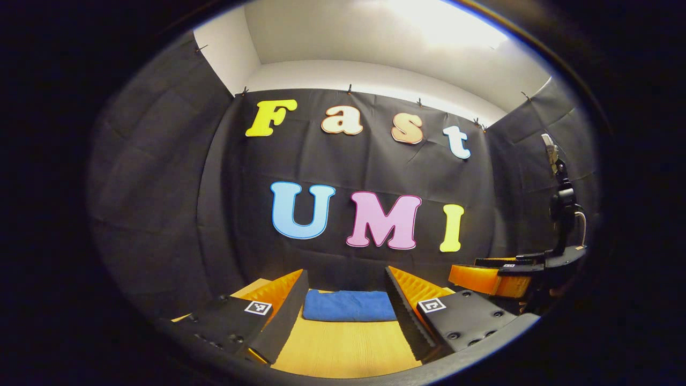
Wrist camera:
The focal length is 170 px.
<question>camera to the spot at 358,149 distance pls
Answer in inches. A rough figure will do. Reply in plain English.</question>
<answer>Depth: 35 in.</answer>
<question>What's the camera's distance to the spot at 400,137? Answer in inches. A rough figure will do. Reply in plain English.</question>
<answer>35 in.</answer>
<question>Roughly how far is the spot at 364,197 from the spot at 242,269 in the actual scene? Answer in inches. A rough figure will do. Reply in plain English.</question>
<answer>My estimate is 33 in.</answer>
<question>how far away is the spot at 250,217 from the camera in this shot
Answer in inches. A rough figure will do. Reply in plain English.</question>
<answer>Its depth is about 33 in.</answer>
